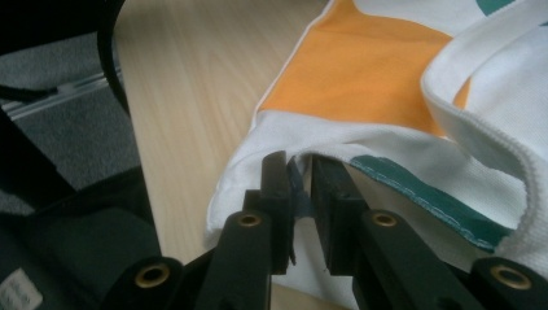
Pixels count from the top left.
<question>What's the depth to the point at (363, 280) in cm?</question>
<answer>7.2</answer>
<question>What's the depth to the white hem seen at (360, 139) in cm?</question>
<answer>14.2</answer>
<question>What's the depth to the point at (531, 66) in cm?</question>
<answer>16.9</answer>
<question>What's the depth to the point at (315, 73) in cm?</question>
<answer>18.8</answer>
<question>What's the depth to the point at (358, 261) in cm?</question>
<answer>7.7</answer>
<question>What's the depth to the point at (125, 221) in cm?</question>
<answer>23.8</answer>
<question>In this photo, does the point at (468, 204) lie less than 20 cm from the point the shot was taken from?</question>
<answer>Yes</answer>
